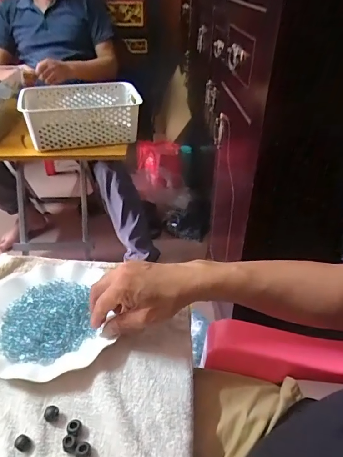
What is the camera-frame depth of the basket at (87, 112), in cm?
97.8
